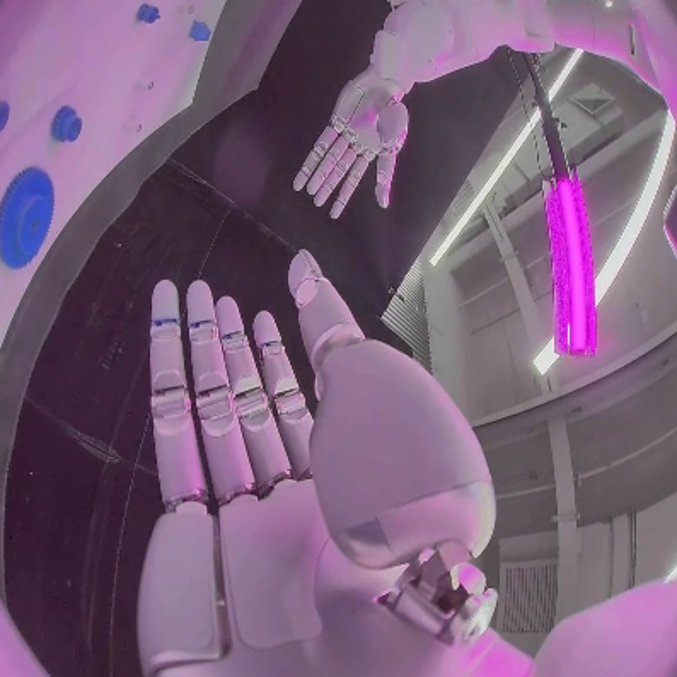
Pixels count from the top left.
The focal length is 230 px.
Prompt: Say which is nearer to the lens: point [410, 104] or point [491, 205]. Reply in plain English.
Response: In the comparison between point [410, 104] and point [491, 205], the closer to the camera is point [410, 104].

Prompt: Report the depth value at point [169, 137]. Reply in plain English.
Response: The z-distance from the camera to point [169, 137] is 25.8 cm.

Prompt: Quick one: point [451, 157] or point [420, 108], which is farther out from the camera? Reply in plain English.
Response: Between point [420, 108] and point [451, 157], the greater distance from the camera belongs to point [451, 157].

Prompt: From where this photo was taken, how far away is point [430, 181]? Reply in plain English.
Response: In this image, the depth of point [430, 181] is roughly 107.5 cm.

